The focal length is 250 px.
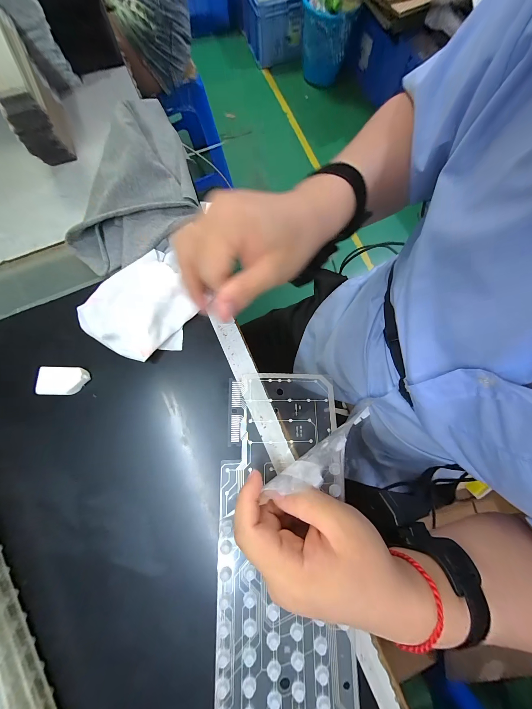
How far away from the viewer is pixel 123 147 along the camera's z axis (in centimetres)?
26.7

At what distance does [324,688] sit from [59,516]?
0.260m

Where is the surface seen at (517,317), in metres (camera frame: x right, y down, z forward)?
(0.169, -0.025, 0.163)

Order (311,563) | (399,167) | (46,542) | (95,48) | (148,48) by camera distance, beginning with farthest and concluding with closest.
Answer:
(148,48), (95,48), (399,167), (46,542), (311,563)

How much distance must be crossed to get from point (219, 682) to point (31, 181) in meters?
0.513

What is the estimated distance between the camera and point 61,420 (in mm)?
237

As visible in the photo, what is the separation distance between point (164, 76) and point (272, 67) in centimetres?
160.6

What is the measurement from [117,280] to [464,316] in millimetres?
300

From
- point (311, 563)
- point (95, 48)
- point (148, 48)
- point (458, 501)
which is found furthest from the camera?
point (148, 48)

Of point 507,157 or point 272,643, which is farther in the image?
point 272,643

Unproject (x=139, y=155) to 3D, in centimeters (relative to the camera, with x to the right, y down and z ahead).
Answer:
(-13.2, -20.9, 26.8)

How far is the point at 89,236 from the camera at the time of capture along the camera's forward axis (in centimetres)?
26.8

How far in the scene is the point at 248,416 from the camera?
9.19 inches

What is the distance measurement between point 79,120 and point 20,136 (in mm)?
77

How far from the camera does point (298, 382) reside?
245 mm

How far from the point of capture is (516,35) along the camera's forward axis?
0.136 meters

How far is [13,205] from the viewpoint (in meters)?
0.285

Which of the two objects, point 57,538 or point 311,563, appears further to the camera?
point 57,538

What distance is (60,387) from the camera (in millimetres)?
232

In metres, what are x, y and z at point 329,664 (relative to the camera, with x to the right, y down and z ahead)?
(0.052, 0.252, 0.197)

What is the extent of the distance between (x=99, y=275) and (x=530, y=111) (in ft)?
1.150

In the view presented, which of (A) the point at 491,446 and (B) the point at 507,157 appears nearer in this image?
(B) the point at 507,157

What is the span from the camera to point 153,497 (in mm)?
230
